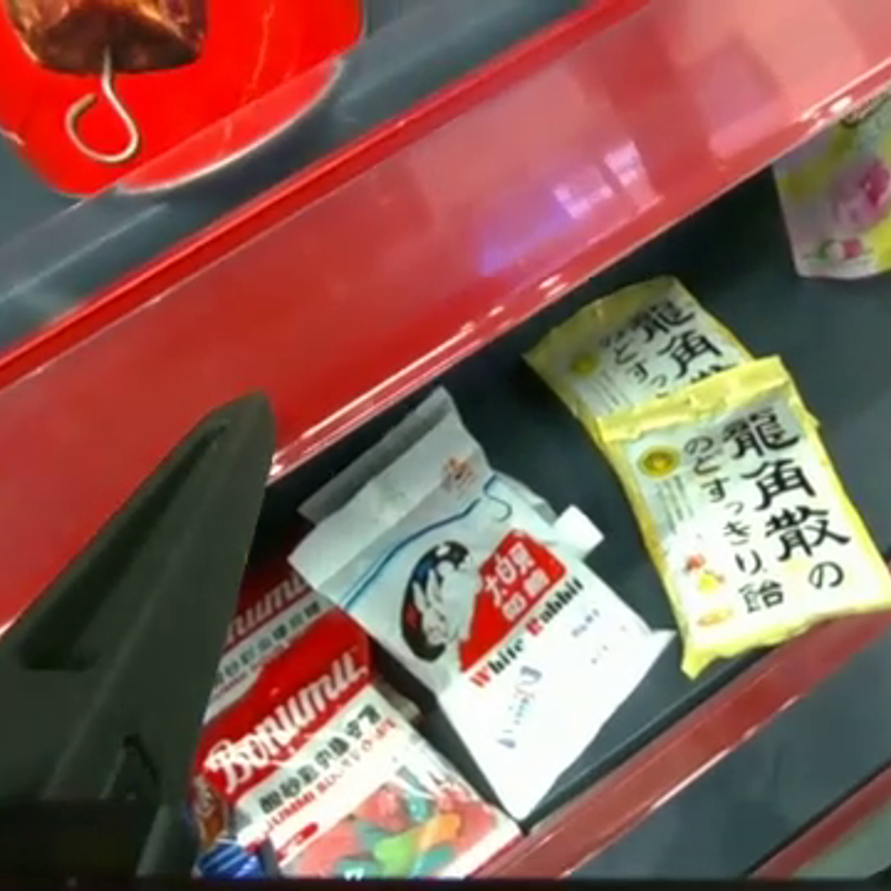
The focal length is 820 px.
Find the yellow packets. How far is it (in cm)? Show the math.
Location: (743, 496)
Edge pixels: (650, 546), (836, 478)
Span in pixels = sqrt((836 - 650)^2 + (546 - 478)^2) = 198 px
True span ≈ 12.4 cm
Distance from the camera = focal length * true span / span in pixels = 820 * 12.4 / 198 = 51.4 cm
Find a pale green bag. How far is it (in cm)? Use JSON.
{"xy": [879, 162], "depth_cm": 56.5}
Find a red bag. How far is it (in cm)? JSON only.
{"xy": [298, 756], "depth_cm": 48.0}
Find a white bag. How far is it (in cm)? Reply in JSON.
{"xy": [483, 619], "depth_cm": 50.0}
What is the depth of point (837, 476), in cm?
52.1
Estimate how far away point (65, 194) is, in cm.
13.9
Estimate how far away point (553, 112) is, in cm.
14.2
